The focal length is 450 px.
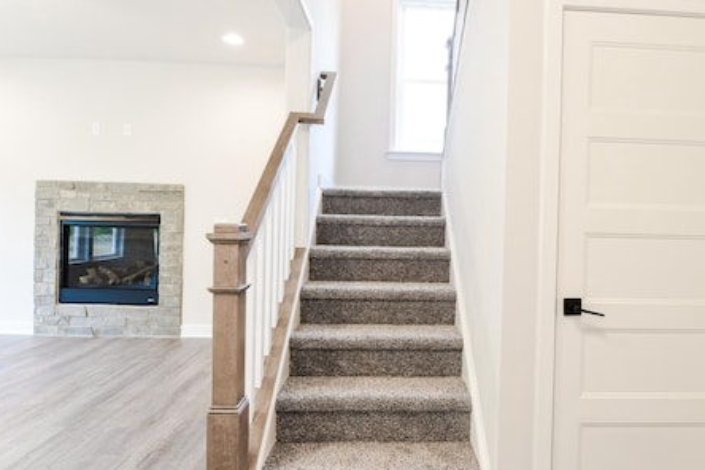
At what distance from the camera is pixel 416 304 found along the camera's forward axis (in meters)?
2.54

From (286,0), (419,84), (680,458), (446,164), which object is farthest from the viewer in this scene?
(419,84)

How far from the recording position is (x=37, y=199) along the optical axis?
505cm

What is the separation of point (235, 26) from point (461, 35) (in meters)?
2.04

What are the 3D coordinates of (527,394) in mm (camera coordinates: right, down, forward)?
(675, 605, 1667)

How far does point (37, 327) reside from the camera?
200 inches

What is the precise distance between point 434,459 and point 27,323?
481 centimetres

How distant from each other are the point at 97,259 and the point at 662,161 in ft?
16.9

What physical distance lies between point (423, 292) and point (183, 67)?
3.72 metres

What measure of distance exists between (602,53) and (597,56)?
0.02 m

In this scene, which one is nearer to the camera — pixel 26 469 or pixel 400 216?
pixel 26 469

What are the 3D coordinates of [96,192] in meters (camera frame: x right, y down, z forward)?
(-2.55, -0.45, 4.94)

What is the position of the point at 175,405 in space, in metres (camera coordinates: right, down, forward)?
(-1.13, 1.11, 3.23)

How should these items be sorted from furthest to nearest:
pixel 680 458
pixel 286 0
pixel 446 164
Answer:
pixel 446 164
pixel 286 0
pixel 680 458

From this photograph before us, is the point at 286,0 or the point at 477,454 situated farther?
the point at 286,0

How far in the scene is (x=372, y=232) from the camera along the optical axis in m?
3.12

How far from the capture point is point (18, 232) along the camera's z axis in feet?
16.8

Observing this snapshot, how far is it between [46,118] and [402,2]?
12.5 ft

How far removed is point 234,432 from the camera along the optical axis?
5.44 feet

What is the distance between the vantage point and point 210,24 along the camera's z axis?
3.75 meters

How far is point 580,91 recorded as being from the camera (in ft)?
5.20

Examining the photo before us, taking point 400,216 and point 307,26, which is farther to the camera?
point 400,216

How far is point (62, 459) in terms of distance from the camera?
8.56 ft
